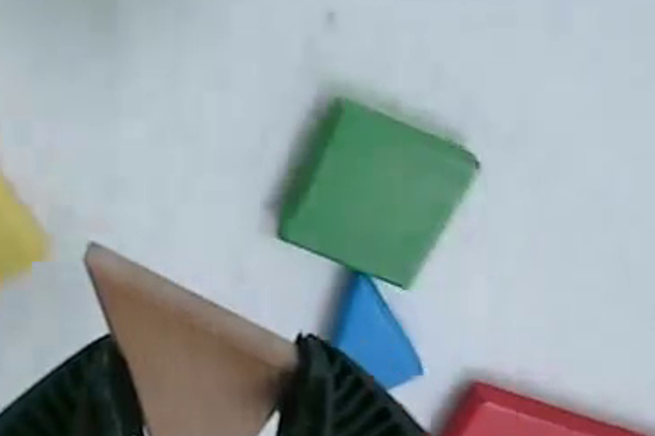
In a Cartesian frame with y pointing up over the image, would subtracting the y of the tan triangle located at (x=185, y=390) from the y of the green square give a positive or negative number? positive
Is the sign of range_to(the blue triangle located at (x=371, y=337)) minus range_to(the tan triangle located at (x=185, y=390)) negative or positive? positive
If a portrait-mode effect kept the foreground crisp and blurred the background, which of the blue triangle located at (x=371, y=337) or the tan triangle located at (x=185, y=390) would end up sharper? the tan triangle
To stop the tan triangle located at (x=185, y=390) from being pushed sideways into the green square, which side of the tan triangle located at (x=185, y=390) should a stopper go on, left or right, as the camera sees it? right
If the arm is centered on the tan triangle located at (x=185, y=390) and needs to be centered on the blue triangle located at (x=371, y=337), does it move right or left in the camera view? right
